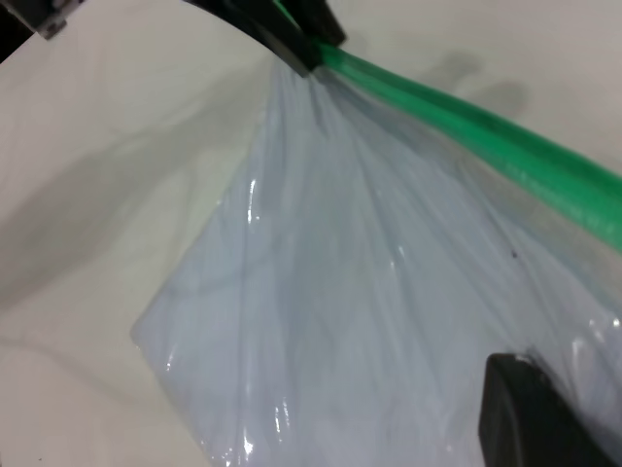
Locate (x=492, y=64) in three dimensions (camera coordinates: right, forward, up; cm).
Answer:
(10.2, 32.7, 9.5)

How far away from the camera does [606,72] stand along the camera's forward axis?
291 mm

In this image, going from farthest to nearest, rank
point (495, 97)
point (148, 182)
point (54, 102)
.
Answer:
point (54, 102) → point (148, 182) → point (495, 97)

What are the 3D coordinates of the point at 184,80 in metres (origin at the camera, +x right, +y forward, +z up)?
(-0.095, 0.464, 0.124)

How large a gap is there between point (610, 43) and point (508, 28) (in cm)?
5.6

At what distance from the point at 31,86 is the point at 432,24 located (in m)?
0.410

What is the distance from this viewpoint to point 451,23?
0.354m

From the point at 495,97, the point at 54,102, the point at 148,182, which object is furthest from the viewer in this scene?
the point at 54,102

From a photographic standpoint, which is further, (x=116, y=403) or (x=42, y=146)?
(x=42, y=146)

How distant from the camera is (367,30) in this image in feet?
1.266

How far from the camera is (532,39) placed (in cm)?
32.2

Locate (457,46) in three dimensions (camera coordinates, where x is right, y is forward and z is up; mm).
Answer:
(88, 345, 111)

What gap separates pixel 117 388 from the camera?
14.07 inches

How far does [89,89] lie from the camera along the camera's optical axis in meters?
0.525

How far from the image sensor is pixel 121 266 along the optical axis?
1.327 feet

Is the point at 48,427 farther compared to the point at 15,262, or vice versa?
the point at 15,262

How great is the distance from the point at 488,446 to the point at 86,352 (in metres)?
0.319

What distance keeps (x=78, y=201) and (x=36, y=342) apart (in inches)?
4.42

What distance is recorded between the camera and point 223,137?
0.410 meters

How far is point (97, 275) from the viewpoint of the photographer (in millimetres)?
412

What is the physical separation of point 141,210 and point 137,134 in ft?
0.247

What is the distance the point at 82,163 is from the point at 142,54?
0.357 feet

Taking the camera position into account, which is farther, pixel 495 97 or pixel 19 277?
pixel 19 277
